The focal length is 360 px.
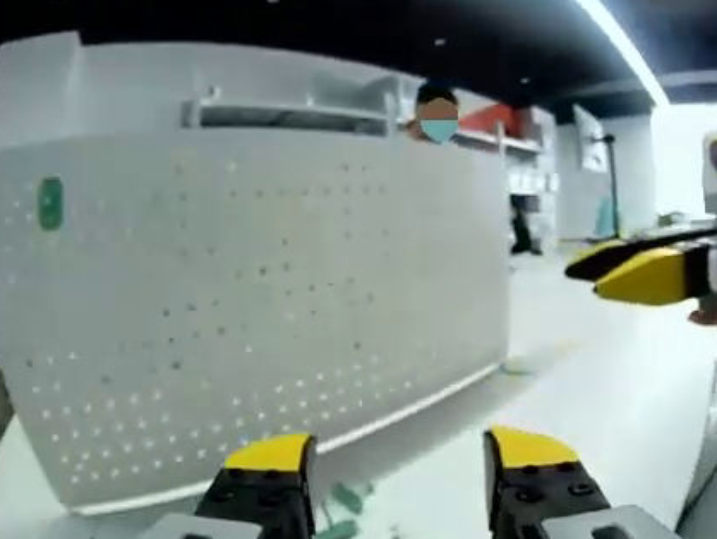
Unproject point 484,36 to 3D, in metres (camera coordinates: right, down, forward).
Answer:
(1.176, -2.275, 2.883)

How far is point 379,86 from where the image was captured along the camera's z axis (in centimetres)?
286.2

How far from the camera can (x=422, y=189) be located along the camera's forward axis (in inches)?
18.20

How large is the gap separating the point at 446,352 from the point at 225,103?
2138 mm

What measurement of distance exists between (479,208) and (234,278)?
37.5 cm

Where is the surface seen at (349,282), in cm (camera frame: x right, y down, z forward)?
(-1.1, 1.5, 41.3)

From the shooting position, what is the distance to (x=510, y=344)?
2.294 feet

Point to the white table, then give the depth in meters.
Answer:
(613, 376), 0.476 meters

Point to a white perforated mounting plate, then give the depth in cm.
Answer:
(253, 299), 35.2 cm

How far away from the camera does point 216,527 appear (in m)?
0.053

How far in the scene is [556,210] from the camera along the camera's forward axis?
4585 millimetres

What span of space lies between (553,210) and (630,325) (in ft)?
13.946

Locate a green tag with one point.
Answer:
(50,203)

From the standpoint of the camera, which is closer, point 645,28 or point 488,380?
point 488,380

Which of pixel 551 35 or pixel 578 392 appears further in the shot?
pixel 551 35

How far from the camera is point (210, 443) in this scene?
1.091ft

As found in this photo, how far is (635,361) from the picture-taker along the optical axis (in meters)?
0.506

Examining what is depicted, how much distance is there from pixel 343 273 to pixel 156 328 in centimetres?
20.9

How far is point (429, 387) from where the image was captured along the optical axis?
0.506m

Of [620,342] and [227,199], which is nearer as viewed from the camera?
[227,199]
